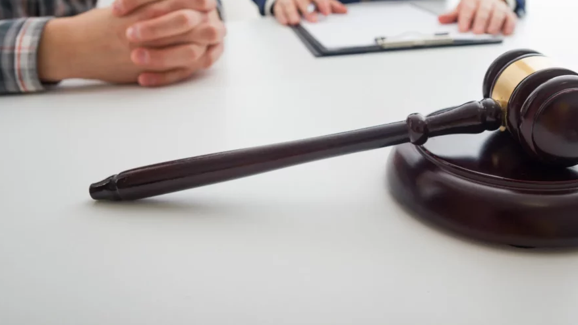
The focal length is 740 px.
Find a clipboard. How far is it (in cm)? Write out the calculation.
Location: (382, 31)
Opposite edges: (295, 31), (501, 37)
Apparent span = sqrt((501 - 295)^2 + (37 - 31)^2) = 206 px
Real span ≈ 25.3 cm
Distance from the camera = focal length * real span / apparent span = 740 * 25.3 / 206 = 90.9 cm
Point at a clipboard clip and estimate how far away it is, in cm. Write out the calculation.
Location: (414, 40)
Opposite edges: (375, 42), (453, 39)
Apparent span = sqrt((453 - 375)^2 + (42 - 39)^2) = 78 px
Real span ≈ 9.1 cm
Distance from the camera = focal length * real span / apparent span = 740 * 9.1 / 78 = 86.3 cm
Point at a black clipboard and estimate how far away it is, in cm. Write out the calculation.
Location: (390, 43)
Opposite edges: (305, 45), (503, 41)
Apparent span = sqrt((503 - 305)^2 + (45 - 41)^2) = 198 px
Real span ≈ 23.0 cm
Distance from the camera = focal length * real span / apparent span = 740 * 23.0 / 198 = 86.0 cm
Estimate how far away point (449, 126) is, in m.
0.521
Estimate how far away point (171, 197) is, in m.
0.543
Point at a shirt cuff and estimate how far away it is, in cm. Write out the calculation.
Location: (24, 56)
Opposite edges: (18, 91), (31, 18)
Apparent span = sqrt((31 - 18)^2 + (91 - 18)^2) = 74 px
Real span ≈ 7.4 cm
Distance from the camera = focal length * real span / apparent span = 740 * 7.4 / 74 = 74.0 cm
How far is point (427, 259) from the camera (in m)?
0.484
